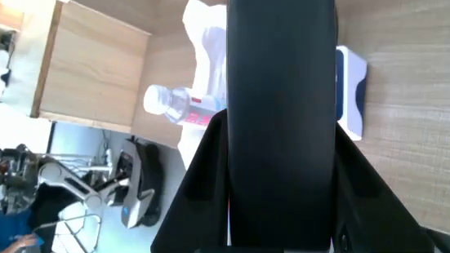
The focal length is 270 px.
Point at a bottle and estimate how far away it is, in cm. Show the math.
Location: (189, 108)
Opposite edges: (177, 123), (188, 88)
Size in the image = sqrt((188 - 177)^2 + (123 - 88)^2) = 37 px
Physical size: about 5.4 cm
Distance from the camera = focal length * physical size / size in the image = 270 * 5.4 / 37 = 39.4 cm
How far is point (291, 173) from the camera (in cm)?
8.6
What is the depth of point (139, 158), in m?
1.896
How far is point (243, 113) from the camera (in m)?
0.084
